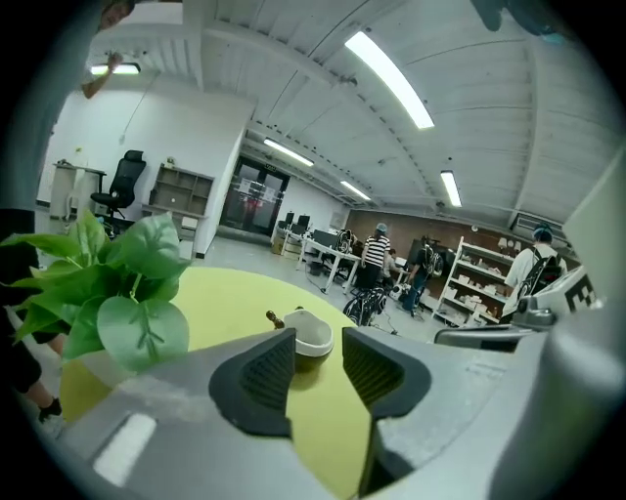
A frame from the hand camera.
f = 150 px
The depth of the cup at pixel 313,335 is 0.24 m.
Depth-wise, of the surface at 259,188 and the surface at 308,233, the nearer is the surface at 308,233.
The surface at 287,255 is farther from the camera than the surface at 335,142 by 1.51 m.
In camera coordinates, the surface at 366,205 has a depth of 4.81 m.
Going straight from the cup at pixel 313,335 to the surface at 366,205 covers 5.20 m.
